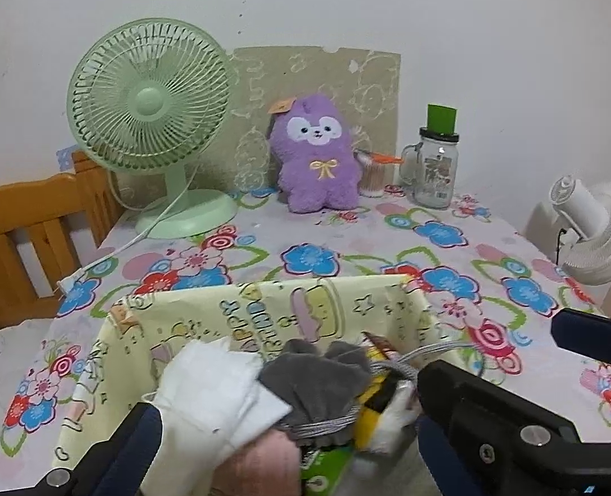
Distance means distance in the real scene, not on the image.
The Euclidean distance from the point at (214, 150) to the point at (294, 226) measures two hundred forty-eight millimetres.
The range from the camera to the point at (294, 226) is five hundred thirteen millimetres.
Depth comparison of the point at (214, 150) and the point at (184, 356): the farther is the point at (214, 150).
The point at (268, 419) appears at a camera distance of one hundred thirty-nine millimetres.
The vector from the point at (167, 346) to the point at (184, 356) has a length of sixty millimetres.
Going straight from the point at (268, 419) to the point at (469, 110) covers seven hundred fifty-three millimetres.
